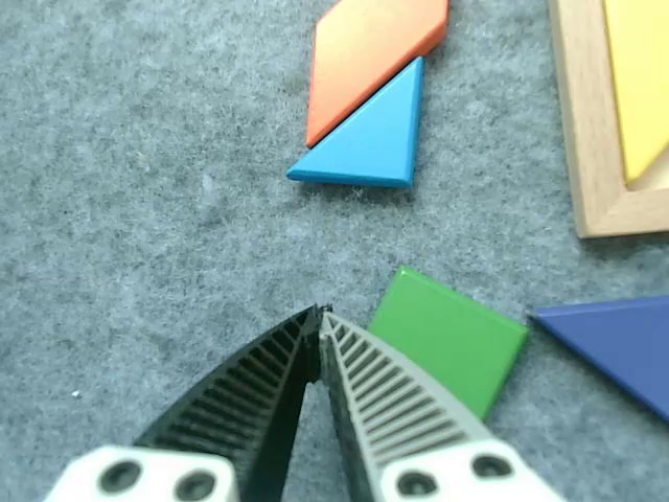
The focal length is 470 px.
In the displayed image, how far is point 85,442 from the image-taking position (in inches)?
5.70

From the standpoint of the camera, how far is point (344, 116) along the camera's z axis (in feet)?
0.420

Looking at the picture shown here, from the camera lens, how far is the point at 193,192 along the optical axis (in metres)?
0.142

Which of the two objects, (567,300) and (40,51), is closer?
(567,300)

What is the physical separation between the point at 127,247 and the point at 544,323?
12.0 centimetres

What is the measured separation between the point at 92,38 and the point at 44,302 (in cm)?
8.6

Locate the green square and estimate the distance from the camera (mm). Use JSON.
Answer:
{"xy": [452, 339], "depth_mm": 119}

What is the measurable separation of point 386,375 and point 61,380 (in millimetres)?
109

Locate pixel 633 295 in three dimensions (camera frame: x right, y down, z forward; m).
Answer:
(0.076, 0.011, 0.120)

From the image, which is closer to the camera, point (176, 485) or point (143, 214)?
point (176, 485)

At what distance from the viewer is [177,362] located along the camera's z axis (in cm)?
14.0

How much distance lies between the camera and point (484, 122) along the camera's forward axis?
0.421ft

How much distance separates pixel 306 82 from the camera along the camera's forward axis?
138 millimetres

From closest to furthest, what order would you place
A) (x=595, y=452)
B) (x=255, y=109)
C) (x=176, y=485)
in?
1. (x=176, y=485)
2. (x=595, y=452)
3. (x=255, y=109)

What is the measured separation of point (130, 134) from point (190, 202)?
0.030m

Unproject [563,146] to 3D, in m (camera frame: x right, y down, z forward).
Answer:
(0.060, -0.027, 0.124)

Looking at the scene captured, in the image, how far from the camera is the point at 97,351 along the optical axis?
14.5 cm

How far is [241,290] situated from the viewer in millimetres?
138
